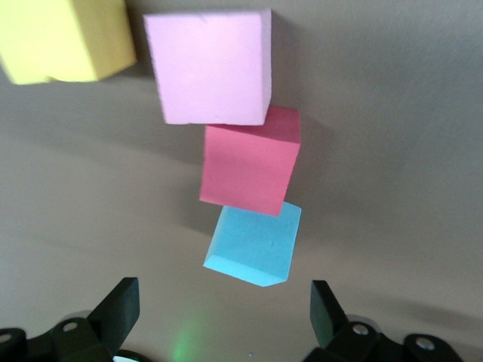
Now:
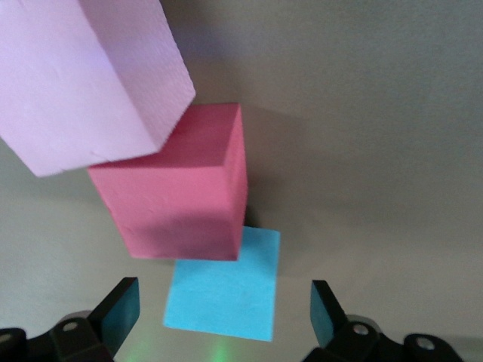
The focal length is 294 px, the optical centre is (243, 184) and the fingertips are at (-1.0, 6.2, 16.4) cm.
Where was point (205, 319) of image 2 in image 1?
[242, 257]
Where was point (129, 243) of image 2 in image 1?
[204, 188]
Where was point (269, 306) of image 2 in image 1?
[289, 256]
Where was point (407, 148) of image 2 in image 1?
[399, 169]
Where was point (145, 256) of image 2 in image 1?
[210, 200]
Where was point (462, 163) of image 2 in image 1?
[431, 186]
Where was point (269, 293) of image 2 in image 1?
[290, 248]
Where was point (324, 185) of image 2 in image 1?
[337, 182]
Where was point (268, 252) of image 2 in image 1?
[292, 220]
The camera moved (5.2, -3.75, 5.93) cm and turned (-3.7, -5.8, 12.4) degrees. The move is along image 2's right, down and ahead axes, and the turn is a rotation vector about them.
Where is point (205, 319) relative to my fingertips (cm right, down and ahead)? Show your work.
Match in image 1: (242, 257)
Lens distortion: small
With the camera's turn undone = (242, 257) rotated by (3.7, 5.8, -12.4) degrees = (285, 233)
Shift in y = 233 - 319 = -86 px
Pixels from centre = 233 - 184 = 49 px
Depth = (focal length × move down - pixels from centre × move ahead) / shift = (294 × (-3.75) - 49 × 5.93) / (-86) = (-1102.5 - 290.57) / (-86) = -1393.07 / (-86) = 16.2 cm
Right of the camera = (x - centre x) × depth / focal length = (205 - 243) × 16.2 / 294 = -2.1 cm
Down from the camera = (y - centre y) × depth / focal length = (319 - 184) × 16.2 / 294 = 7.4 cm
From the fingertips = (right, down, depth) - fingertips = (-2.1, 7.4, 16.2) - (-1.0, 6.2, 16.4) = (-1.1, 1.2, -0.2) cm
Is that point where the fingertips would close? maybe
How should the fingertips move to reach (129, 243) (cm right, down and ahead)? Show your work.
Match in image 1: (204, 188)
Lens distortion: small
With the camera's turn undone = (204, 188) rotated by (3.7, 5.8, -12.4) degrees = (233, 174)
Shift in x = 233 - 129 = 104 px
Pixels from centre = 233 - 243 = -10 px
Depth = (focal length × move right - pixels from centre × move ahead) / shift = (294 × 5.2 - (-10) × 5.93) / 104 = (1528.8 - (-59.3)) / 104 = 1588.1 / 104 = 15.3 cm
Right of the camera = (x - centre x) × depth / focal length = (129 - 243) × 15.3 / 294 = -5.9 cm
Down from the camera = (y - centre y) × depth / focal length = (243 - 184) × 15.3 / 294 = 3.1 cm
From the fingertips = (right, down, depth) - fingertips = (-5.9, 3.1, 15.3) - (-1.0, 6.2, 16.4) = (-4.9, -3.1, -1.1) cm
Is that point where the fingertips would close? no
